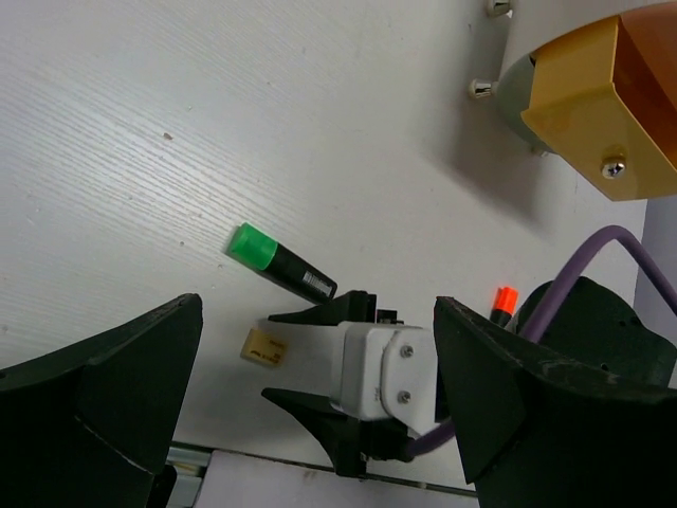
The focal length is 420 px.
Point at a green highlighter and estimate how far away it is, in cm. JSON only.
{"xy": [252, 248], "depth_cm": 32.9}
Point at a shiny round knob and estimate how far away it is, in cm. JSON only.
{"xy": [615, 166], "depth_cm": 41.5}
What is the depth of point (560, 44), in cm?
39.3
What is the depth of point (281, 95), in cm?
36.3
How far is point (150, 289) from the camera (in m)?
0.30
